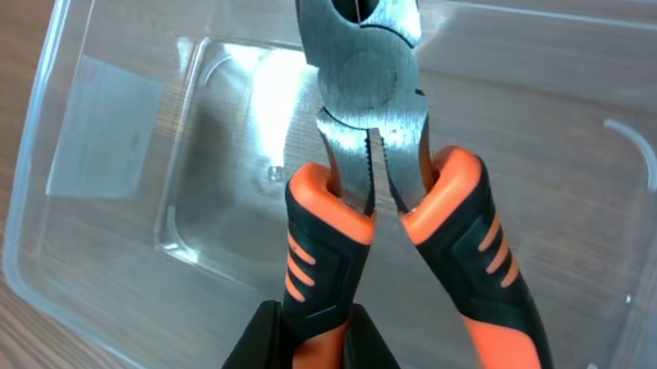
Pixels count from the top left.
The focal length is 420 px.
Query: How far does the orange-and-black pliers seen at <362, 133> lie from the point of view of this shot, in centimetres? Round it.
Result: It's about 7 cm away.
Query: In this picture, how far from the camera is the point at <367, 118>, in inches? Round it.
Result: That's 3 in.
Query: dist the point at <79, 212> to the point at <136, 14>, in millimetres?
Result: roughly 186 mm
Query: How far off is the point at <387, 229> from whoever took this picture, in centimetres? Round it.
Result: I'd say 25 cm.
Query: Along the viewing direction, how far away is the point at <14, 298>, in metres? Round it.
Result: Depth: 0.35 m.
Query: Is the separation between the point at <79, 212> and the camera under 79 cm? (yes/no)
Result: Yes.
